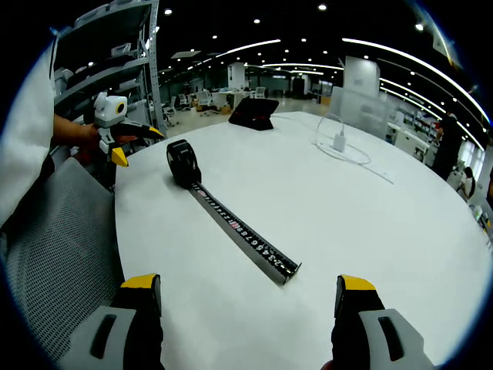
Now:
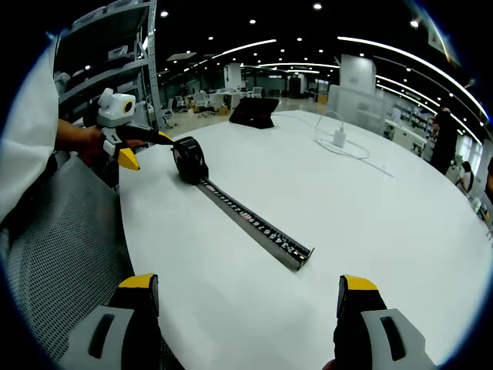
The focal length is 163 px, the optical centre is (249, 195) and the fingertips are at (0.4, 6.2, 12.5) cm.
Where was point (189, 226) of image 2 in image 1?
[180, 231]
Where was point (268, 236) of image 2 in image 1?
[255, 247]
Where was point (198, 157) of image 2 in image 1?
[190, 161]
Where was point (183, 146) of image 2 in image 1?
[176, 149]
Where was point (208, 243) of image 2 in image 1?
[197, 249]
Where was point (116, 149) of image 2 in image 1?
[109, 149]
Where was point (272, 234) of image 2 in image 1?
[259, 245]
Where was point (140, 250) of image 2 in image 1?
[132, 252]
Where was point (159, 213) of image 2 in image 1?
[151, 215]
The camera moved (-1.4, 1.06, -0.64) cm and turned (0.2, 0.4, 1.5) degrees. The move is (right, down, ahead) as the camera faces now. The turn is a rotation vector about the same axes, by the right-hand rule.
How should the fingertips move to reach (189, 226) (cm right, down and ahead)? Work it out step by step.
Match in image 1: (180, 231)
Lens distortion: too large to triangulate
Depth ≈ 21.4 cm
Right of the camera ≈ -8.2 cm
Down from the camera ≈ 4.2 cm
Offset = (right, down, depth) - fingertips = (-8.2, 4.2, 21.4) - (0.4, 6.2, 12.5) = (-8.6, -2.0, 8.9) cm
If I closed now, would that point be between the fingertips? no
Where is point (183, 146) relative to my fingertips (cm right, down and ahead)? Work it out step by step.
Match in image 1: (176, 149)
Lens distortion: small
Without the rotation = (176, 149) rotated by (-0.2, -0.4, -1.5) degrees = (174, 151)
Parallax in x = 174 - 183 = -9 px, too small to triangulate
Depth ≈ 27.6 cm
Right of the camera ≈ -12.1 cm
Down from the camera ≈ -9.2 cm
Offset = (right, down, depth) - fingertips = (-12.1, -9.2, 27.6) - (0.4, 6.2, 12.5) = (-12.5, -15.4, 15.1) cm
If I closed now, would that point be between the fingertips? no
